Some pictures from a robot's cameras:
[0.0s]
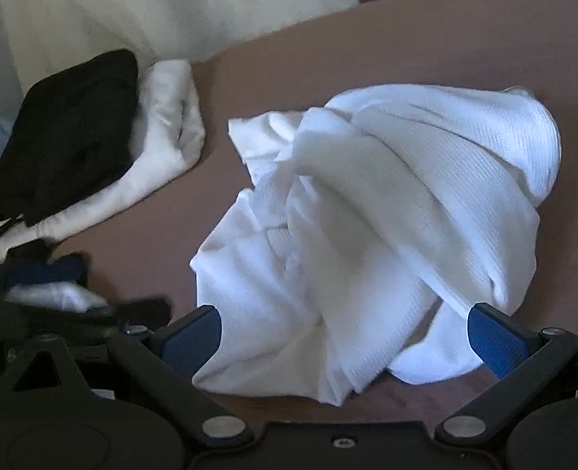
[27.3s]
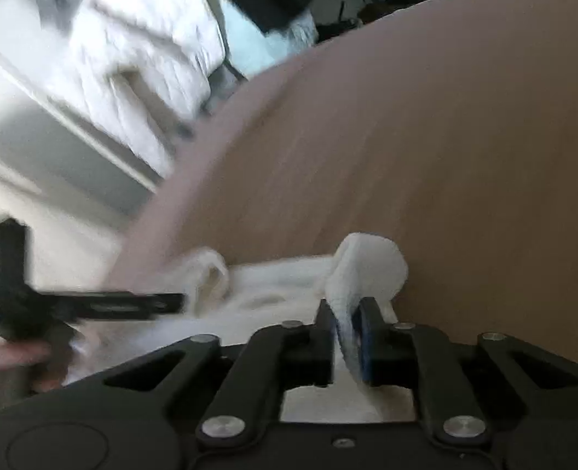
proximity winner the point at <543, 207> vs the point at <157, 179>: point at <543, 207>
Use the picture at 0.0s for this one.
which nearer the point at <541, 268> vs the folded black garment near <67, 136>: point at <541, 268>
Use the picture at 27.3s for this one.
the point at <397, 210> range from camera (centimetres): 23.9
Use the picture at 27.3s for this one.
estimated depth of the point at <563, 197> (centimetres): 15.9
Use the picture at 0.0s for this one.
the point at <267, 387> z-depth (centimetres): 30.6
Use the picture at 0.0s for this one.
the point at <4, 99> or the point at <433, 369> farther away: point at <4, 99>
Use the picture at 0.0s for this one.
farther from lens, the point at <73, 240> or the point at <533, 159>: point at <73, 240>
